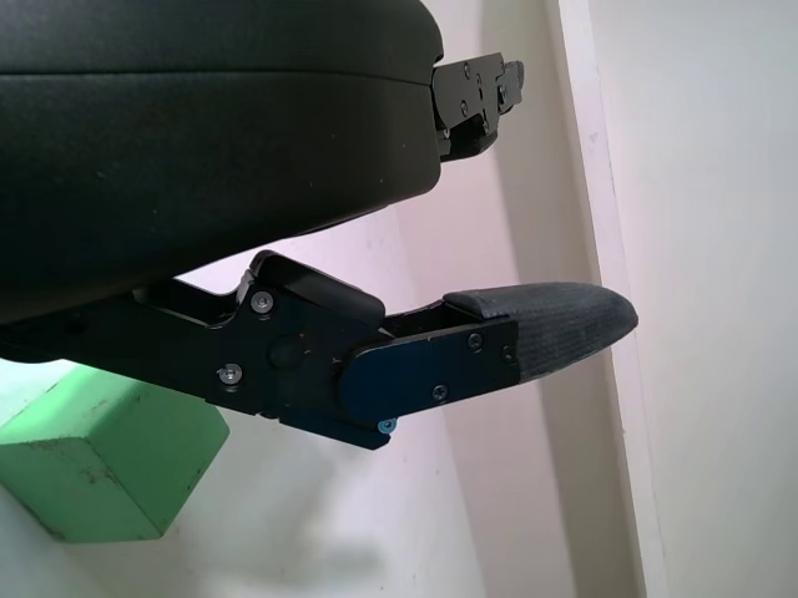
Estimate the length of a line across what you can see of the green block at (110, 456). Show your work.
Real span: about 5.7 cm
Edge pixels: (30, 403), (183, 504)
Span in pixels = sqrt((183 - 30)^2 + (504 - 403)^2) = 183 px
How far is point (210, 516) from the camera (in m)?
0.228
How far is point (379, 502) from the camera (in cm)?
39.9
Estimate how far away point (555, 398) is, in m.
0.571
